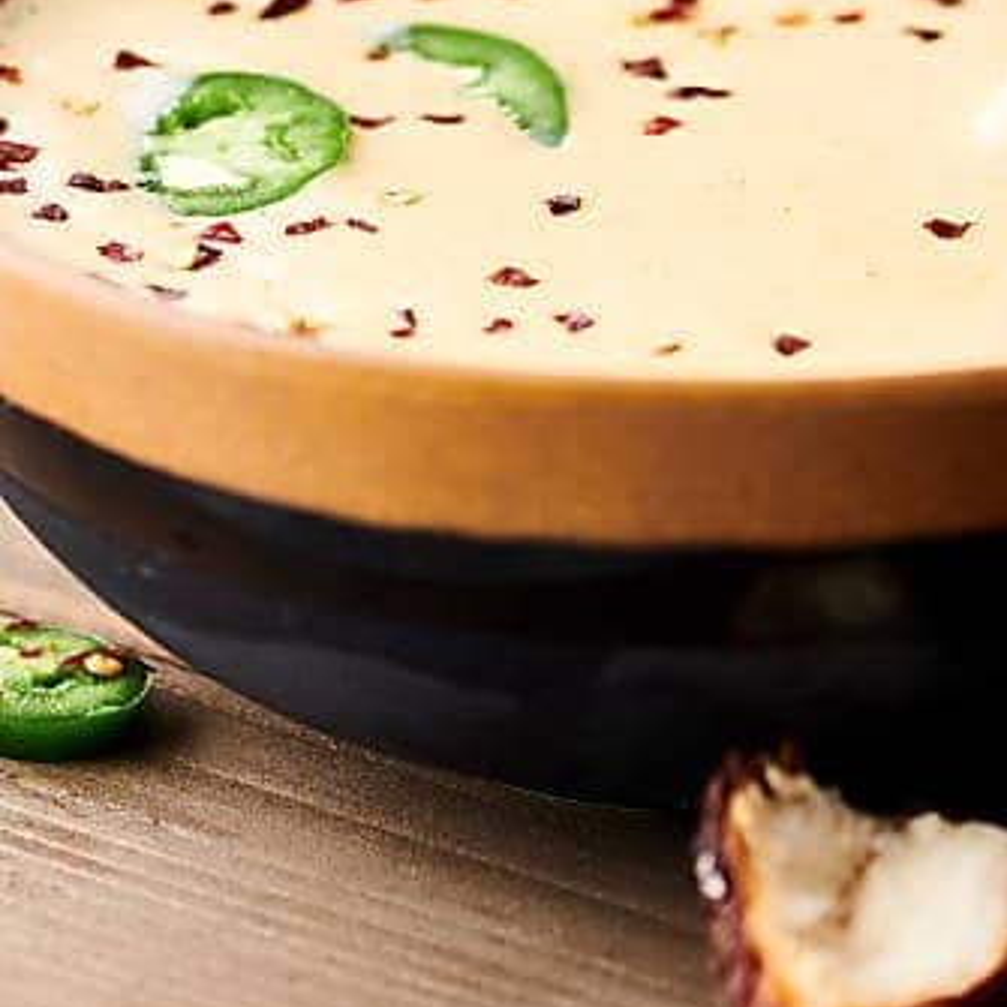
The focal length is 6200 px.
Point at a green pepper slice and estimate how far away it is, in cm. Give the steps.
Pixel: (241, 142)
Opposite edges: (139, 163), (347, 118)
Span in the image = √((347 − 139)² + (163 − 118)²) = 213 px
Actual span ≈ 2.0 cm
Depth = focal length × actual span ÷ span in the image = 6200 × 2.0 ÷ 213 = 58.2 cm
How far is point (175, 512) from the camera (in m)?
0.539
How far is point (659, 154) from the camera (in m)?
0.589
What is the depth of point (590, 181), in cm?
58.2
